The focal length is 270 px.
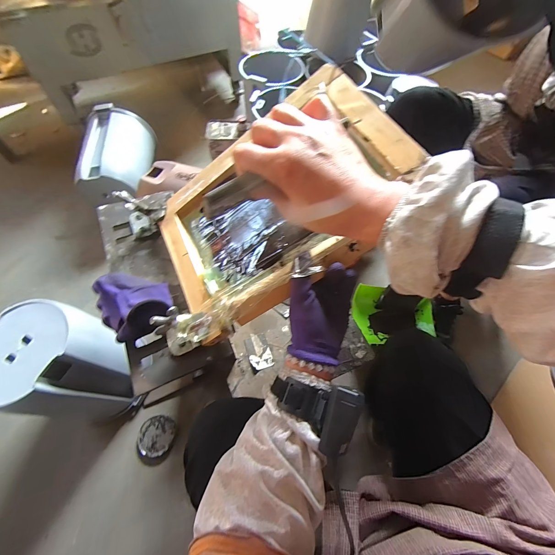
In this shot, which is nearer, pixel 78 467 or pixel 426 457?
pixel 426 457

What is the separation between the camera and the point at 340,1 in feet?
3.415

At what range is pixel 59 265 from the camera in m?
1.109

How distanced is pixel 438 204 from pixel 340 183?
0.074 metres

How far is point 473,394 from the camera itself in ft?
1.310

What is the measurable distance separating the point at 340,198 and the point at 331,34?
1344mm

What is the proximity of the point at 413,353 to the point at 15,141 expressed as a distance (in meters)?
1.894

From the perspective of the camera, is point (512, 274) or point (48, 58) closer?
point (512, 274)

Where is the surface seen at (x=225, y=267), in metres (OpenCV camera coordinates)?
(-0.075, -0.014, 0.391)

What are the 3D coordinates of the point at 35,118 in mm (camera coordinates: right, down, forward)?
(-1270, -831, 1408)

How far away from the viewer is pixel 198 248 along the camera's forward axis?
43.8cm

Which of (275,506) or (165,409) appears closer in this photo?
(275,506)

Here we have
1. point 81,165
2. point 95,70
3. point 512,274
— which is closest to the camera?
point 512,274

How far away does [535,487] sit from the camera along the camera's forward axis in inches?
14.09

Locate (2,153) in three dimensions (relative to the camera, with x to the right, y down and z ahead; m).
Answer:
(-1.262, -0.572, 1.237)

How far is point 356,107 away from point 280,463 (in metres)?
0.433

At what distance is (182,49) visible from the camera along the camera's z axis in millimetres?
1298

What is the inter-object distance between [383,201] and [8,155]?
5.867ft

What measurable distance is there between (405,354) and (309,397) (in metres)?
0.230

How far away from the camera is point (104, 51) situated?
1133 mm

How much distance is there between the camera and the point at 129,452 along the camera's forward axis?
0.785 m

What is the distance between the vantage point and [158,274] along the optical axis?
453mm

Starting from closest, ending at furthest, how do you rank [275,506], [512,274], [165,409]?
1. [512,274]
2. [275,506]
3. [165,409]
